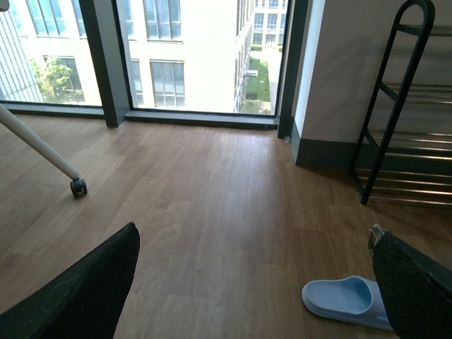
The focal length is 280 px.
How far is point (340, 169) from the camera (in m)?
1.071
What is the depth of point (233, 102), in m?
1.563
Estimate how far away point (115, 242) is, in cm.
8.4
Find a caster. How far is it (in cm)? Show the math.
Location: (79, 188)
Endpoints: (75, 179), (82, 196)
Span in the image = √((82 − 75)² + (196 − 179)²) = 18 px
Real span ≈ 5.9 cm
Depth = focal length × real span / span in the image = 280 × 5.9 / 18 = 91.8 cm
